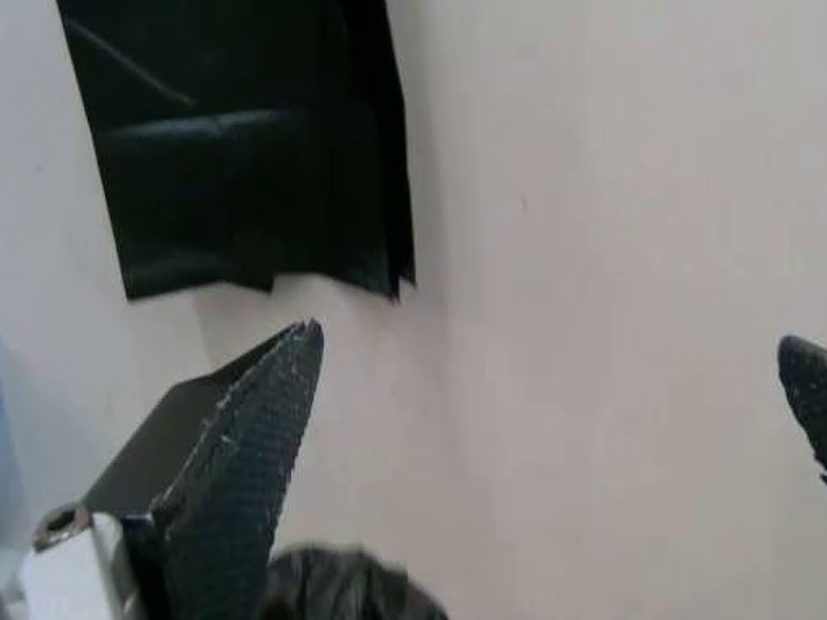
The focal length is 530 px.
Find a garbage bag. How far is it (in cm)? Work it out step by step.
Position in the image: (235, 59)
Endpoints: (88, 118), (404, 115)
Apparent span = sqrt((404 - 88)^2 + (118 - 115)^2) = 316 px
True span ≈ 27.0 cm
Depth = focal length * true span / apparent span = 530 * 27.0 / 316 = 45.3 cm
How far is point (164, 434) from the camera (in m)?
0.081
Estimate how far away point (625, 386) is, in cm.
52.2
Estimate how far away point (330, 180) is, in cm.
46.7
